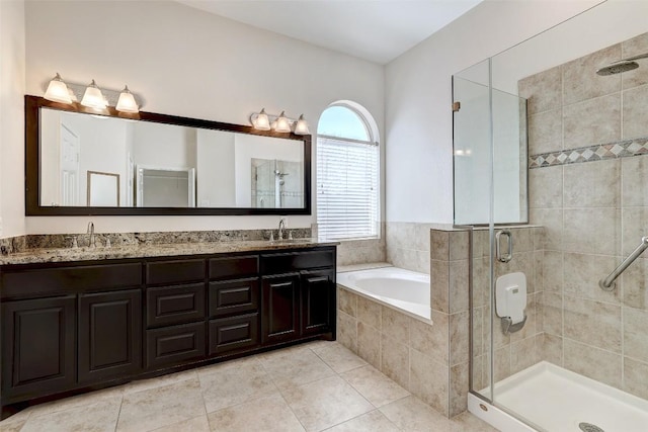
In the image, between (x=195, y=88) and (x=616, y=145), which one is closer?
(x=616, y=145)

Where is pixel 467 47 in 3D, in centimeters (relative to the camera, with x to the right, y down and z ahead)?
(130, -154, 275)

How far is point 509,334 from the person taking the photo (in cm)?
202

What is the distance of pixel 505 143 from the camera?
2.25m

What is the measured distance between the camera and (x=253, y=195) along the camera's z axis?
115 inches

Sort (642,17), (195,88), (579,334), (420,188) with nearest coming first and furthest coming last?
1. (642,17)
2. (579,334)
3. (195,88)
4. (420,188)

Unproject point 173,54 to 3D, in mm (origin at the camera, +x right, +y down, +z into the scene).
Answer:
(-1300, -1401, 2607)

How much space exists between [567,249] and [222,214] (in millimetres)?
2741

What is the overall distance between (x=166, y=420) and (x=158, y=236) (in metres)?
1.38

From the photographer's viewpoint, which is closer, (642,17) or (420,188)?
(642,17)

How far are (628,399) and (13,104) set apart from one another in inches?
168

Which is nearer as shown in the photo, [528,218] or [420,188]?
[528,218]

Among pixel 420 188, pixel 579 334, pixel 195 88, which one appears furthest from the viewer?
pixel 420 188

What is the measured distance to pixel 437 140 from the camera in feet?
9.95

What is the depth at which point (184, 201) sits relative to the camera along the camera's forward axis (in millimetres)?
2619

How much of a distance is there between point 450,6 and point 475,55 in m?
0.48

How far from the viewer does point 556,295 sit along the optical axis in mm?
2141

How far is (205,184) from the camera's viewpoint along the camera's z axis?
2701 mm

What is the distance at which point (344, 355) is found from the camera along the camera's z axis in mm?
2482

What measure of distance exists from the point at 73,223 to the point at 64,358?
37.8 inches

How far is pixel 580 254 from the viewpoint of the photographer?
81.0 inches

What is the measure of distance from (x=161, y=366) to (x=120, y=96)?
2.05 m

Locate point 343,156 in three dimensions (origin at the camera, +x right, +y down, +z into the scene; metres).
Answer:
(0.23, -0.70, 3.53)
